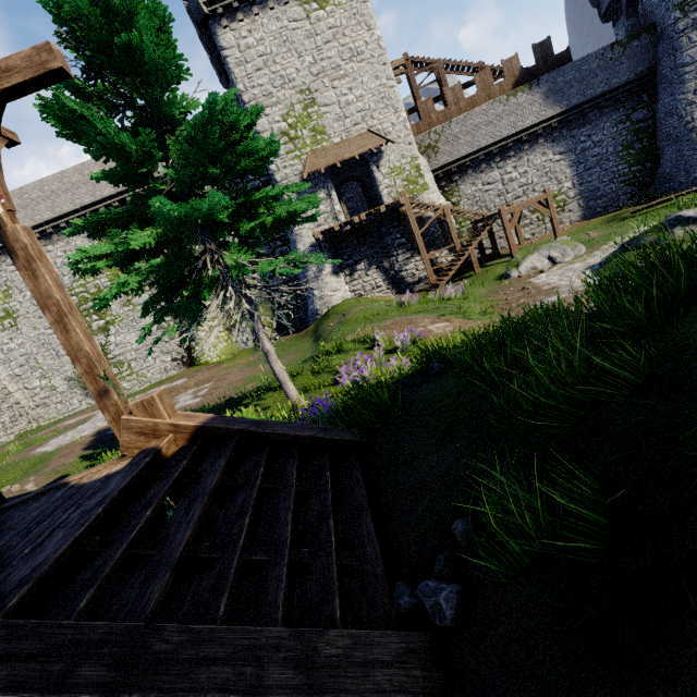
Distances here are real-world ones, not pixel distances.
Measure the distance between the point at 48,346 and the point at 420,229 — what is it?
29.1 meters

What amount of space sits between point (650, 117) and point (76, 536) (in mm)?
34894

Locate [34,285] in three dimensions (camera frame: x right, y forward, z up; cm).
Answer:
(-471, 522, 94)

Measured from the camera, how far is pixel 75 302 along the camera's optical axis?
85.6 feet

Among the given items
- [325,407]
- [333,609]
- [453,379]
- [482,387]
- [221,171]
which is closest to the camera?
[333,609]

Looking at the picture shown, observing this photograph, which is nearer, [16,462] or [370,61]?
[16,462]

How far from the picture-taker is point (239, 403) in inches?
452

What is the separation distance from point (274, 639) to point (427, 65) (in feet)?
111

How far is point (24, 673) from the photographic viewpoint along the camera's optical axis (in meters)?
1.64

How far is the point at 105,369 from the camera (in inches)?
218

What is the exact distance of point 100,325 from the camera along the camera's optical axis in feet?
87.1

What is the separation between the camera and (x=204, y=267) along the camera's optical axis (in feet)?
27.5

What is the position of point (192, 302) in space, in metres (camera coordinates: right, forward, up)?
(-3.63, 8.09, 1.07)

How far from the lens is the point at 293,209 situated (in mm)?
7316

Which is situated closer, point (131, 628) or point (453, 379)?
point (131, 628)

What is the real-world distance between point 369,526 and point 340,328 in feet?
47.7

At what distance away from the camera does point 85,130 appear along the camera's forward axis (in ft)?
19.8

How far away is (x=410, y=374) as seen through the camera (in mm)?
7062

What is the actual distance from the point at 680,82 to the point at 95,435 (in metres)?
38.4

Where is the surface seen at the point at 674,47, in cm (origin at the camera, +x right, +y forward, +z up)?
(1929, 2061, 1781)

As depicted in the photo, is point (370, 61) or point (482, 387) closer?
point (482, 387)

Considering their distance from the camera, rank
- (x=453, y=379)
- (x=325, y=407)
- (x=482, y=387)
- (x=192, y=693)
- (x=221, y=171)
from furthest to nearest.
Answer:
(x=221, y=171), (x=325, y=407), (x=453, y=379), (x=482, y=387), (x=192, y=693)

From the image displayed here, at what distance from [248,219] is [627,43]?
29.5 m
